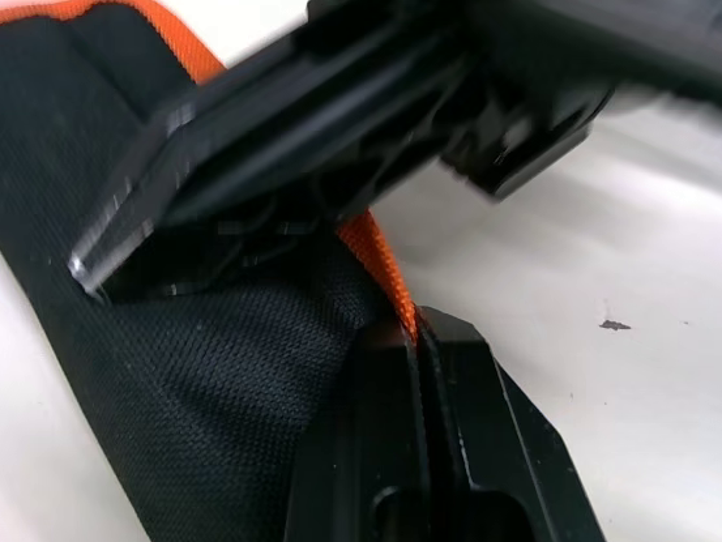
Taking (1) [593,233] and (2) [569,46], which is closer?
(2) [569,46]

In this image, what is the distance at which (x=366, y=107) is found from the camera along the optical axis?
7.5cm

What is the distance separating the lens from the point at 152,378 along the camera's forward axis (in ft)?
0.282

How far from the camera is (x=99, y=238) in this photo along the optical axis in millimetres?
81

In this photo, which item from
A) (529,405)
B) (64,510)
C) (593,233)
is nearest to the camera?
(529,405)

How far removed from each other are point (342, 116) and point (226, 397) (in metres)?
0.048

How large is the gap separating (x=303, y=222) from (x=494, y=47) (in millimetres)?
40

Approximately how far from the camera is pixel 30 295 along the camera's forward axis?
0.335ft

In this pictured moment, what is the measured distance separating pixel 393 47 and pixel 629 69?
33 mm

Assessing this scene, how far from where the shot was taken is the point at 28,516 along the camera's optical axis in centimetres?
9.0

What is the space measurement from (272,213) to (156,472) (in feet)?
0.147

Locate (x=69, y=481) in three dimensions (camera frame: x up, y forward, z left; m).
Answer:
(-0.039, 0.094, 0.054)

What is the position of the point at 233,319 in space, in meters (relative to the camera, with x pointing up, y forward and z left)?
(-0.009, 0.093, 0.023)

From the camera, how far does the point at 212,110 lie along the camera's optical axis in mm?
75

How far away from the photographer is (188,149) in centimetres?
7.3

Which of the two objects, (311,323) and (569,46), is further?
(311,323)

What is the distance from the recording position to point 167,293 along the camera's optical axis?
89mm

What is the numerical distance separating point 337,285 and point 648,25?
64 millimetres

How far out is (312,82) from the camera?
0.074m

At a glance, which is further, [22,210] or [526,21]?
[22,210]

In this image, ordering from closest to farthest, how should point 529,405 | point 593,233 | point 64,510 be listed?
point 529,405 → point 64,510 → point 593,233

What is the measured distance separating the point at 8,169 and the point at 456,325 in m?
0.103

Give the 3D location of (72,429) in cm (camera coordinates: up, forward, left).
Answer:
(-3.1, 9.9, 5.6)
